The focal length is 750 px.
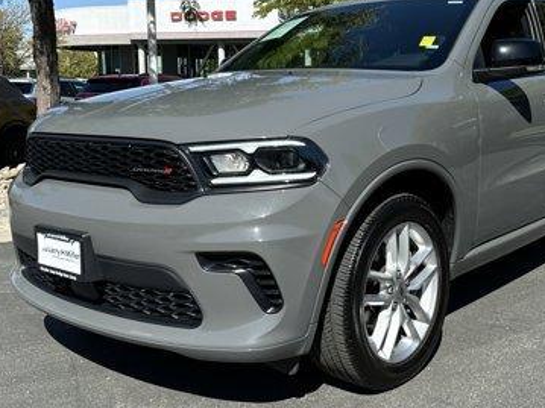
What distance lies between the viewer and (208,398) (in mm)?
3296

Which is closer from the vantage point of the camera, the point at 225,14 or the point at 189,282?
the point at 189,282

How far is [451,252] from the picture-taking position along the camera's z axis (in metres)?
3.54

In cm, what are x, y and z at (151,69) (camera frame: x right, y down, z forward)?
(-290, -323, 1798)

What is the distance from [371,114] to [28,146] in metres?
1.69

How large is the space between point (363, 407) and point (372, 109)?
4.04 feet

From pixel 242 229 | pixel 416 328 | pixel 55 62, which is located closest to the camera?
pixel 242 229

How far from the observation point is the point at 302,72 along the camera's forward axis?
3.89m

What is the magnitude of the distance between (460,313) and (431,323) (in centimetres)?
87

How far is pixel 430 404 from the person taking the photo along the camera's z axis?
315 cm

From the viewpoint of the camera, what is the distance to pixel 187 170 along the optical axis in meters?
2.80

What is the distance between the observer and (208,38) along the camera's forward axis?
3670 centimetres

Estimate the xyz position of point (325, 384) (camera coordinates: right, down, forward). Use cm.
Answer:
(24, 80, 337)

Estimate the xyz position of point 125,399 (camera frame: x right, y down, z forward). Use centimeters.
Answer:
(-63, 84, 331)

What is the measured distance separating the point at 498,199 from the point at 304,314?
1497 millimetres

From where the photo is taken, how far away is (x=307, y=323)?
2834 millimetres

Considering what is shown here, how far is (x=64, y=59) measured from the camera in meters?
67.2

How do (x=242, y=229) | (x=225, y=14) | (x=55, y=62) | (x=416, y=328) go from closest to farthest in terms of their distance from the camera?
1. (x=242, y=229)
2. (x=416, y=328)
3. (x=55, y=62)
4. (x=225, y=14)

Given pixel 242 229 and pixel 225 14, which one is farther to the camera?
pixel 225 14

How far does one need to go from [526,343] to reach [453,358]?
43 centimetres

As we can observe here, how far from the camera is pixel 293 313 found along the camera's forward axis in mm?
2782

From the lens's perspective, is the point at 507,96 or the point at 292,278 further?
the point at 507,96

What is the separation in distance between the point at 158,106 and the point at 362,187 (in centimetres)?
96
